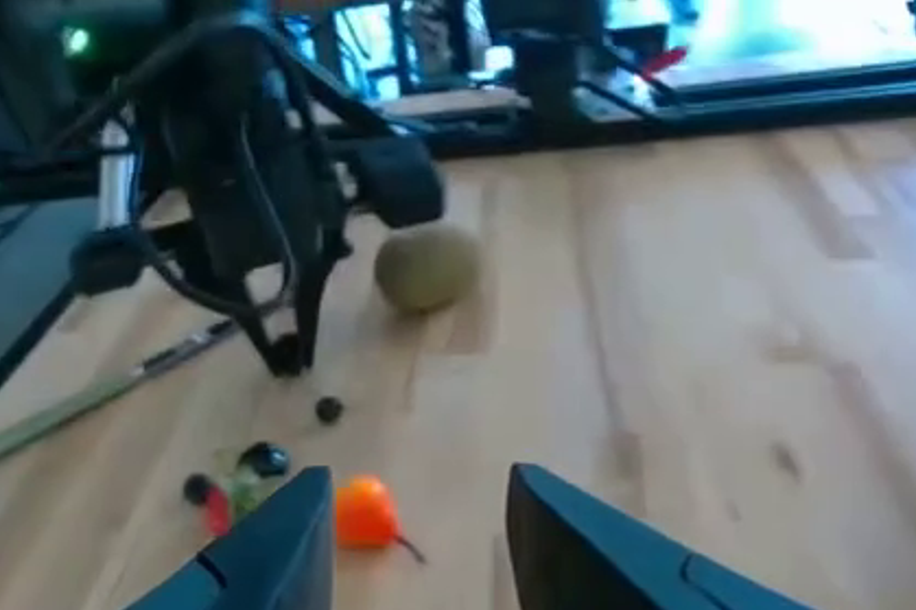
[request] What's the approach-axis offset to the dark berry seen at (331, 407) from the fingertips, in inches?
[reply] 9.9
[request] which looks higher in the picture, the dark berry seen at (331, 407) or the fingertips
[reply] the dark berry seen at (331, 407)
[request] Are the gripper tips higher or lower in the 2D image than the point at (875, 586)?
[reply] higher
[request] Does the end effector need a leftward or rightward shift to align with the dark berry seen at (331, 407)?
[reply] left
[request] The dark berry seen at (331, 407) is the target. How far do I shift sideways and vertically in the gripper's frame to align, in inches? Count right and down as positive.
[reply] (-1.2, 3.5)
